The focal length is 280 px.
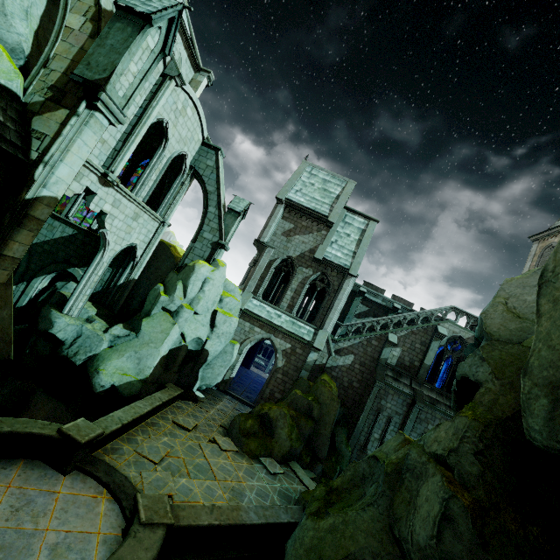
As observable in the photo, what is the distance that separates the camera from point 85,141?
7.04 meters

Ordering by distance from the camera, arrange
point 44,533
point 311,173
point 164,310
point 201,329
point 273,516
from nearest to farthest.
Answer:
point 44,533 → point 273,516 → point 164,310 → point 201,329 → point 311,173

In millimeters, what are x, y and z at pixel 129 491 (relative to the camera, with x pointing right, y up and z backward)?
(-4547, -6403, -8484)

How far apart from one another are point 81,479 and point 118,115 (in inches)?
408

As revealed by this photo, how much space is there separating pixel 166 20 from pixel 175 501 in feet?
46.5

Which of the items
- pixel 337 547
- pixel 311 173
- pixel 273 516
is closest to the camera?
pixel 337 547

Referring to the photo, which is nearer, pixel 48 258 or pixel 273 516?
pixel 273 516

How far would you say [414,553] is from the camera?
20.2ft

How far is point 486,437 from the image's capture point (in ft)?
21.9

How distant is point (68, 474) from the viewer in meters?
8.16

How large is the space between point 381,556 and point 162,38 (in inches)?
576

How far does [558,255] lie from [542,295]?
95cm

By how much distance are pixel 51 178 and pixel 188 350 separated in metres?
12.8

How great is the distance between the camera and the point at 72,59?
281 inches

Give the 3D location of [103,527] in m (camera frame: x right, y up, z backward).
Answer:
(-4.54, -6.36, -7.21)

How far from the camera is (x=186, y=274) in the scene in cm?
1653

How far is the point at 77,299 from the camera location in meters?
15.2

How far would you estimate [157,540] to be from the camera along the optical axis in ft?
21.6

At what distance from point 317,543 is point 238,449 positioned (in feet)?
22.9

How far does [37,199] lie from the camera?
662 centimetres

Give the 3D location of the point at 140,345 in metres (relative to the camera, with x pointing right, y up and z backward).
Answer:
(-7.43, -3.47, -14.90)

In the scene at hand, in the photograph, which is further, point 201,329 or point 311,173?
point 311,173

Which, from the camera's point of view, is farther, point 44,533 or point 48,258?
point 48,258
